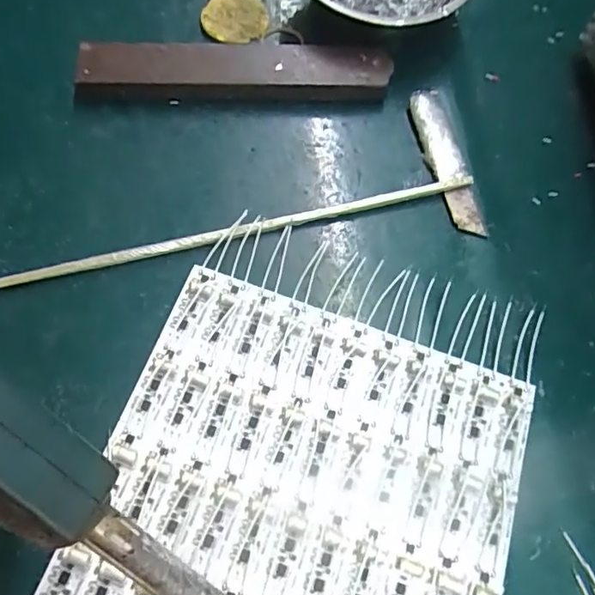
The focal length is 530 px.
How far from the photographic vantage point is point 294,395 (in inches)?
10.80

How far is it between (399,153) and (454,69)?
8.0cm

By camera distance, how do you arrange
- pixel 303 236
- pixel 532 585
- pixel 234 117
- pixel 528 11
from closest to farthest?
1. pixel 532 585
2. pixel 303 236
3. pixel 234 117
4. pixel 528 11

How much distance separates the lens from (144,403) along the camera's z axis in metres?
0.268

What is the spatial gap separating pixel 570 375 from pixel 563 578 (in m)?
0.100

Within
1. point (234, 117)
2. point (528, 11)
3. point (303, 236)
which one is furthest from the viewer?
point (528, 11)

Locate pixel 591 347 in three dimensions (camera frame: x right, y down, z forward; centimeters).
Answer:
(16.2, 2.7, 29.8)

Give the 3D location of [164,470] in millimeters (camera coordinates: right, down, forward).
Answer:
(-63, 82, 252)

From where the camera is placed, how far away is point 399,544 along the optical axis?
25.2 centimetres

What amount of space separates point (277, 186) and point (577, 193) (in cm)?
18.8

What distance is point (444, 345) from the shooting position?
29.1 centimetres

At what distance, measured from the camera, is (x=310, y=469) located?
262mm

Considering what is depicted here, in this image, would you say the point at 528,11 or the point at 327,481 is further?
the point at 528,11

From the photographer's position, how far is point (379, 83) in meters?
0.341

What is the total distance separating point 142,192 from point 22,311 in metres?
0.096

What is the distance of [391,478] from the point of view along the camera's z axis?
0.264 m

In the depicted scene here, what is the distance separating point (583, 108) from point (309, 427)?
0.934 ft

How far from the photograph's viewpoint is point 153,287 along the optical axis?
0.291 metres

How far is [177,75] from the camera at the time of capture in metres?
0.326

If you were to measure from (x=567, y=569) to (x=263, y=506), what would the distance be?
14.6cm

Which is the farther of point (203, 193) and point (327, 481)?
point (203, 193)

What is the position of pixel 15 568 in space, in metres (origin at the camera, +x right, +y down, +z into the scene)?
(-0.126, 0.121, 0.237)

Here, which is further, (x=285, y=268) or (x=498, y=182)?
(x=498, y=182)
